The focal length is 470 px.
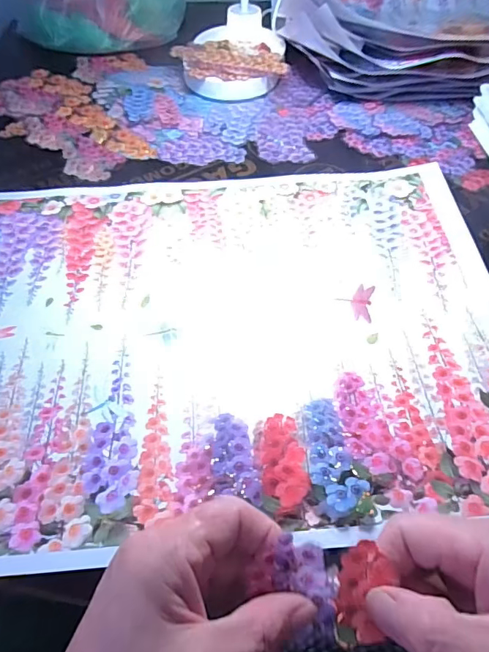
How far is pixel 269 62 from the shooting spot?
1.810 ft

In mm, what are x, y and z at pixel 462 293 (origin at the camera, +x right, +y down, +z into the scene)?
(177, -27, 381)

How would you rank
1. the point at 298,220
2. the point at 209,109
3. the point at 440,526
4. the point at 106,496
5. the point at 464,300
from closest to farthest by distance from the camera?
1. the point at 440,526
2. the point at 106,496
3. the point at 464,300
4. the point at 298,220
5. the point at 209,109

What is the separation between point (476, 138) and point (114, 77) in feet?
1.43

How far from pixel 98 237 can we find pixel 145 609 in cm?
32.8

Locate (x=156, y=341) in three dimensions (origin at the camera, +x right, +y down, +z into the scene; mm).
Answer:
(-68, 12, 358)

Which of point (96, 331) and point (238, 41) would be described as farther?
point (238, 41)

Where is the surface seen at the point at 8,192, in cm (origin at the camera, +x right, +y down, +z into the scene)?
(-23.5, -13.3, 46.5)

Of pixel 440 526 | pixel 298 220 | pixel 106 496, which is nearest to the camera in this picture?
pixel 440 526

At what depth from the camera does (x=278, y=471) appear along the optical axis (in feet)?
0.95

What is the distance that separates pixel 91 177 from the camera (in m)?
0.48

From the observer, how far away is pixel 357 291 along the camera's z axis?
1.262 feet

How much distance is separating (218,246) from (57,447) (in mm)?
211

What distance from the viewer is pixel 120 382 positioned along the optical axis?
336 millimetres

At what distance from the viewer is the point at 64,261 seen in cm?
40.8

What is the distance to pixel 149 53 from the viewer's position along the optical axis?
2.091 ft

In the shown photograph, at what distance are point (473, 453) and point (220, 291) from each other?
219 mm

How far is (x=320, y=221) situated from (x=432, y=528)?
0.29 m

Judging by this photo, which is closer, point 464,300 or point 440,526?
point 440,526

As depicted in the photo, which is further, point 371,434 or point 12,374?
point 12,374

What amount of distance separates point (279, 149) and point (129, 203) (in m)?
0.17

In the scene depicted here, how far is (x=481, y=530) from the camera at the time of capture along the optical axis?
0.19 m

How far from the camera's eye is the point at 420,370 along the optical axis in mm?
340
